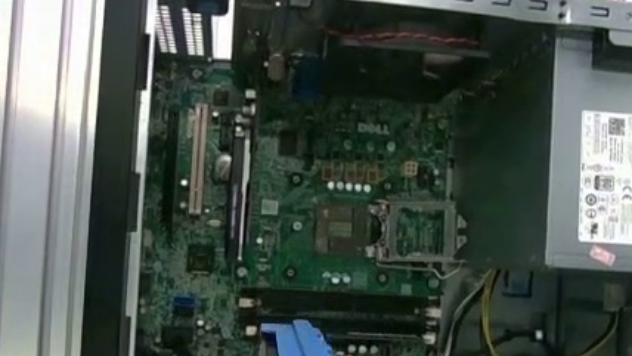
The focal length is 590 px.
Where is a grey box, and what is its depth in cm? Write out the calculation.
Position in the image: (517, 145)
Edge pixels: (563, 268), (571, 32)
Size in pixels = √((571 - 563)² + (268 - 32)²) = 236 px
True size ≈ 14.0 cm
Distance from the camera = focal length × true size / size in pixels = 590 × 14.0 / 236 = 35.0 cm
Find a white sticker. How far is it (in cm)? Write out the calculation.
Position in the image: (616, 139)
Edge pixels: (612, 242), (615, 114)
Size in pixels = √((615 - 612)² + (242 - 114)²) = 128 px
True size ≈ 7.7 cm
Distance from the camera = focal length × true size / size in pixels = 590 × 7.7 / 128 = 35.5 cm
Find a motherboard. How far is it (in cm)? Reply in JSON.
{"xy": [294, 206], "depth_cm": 47.0}
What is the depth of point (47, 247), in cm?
47.2
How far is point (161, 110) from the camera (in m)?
0.46
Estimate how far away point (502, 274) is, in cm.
49.6
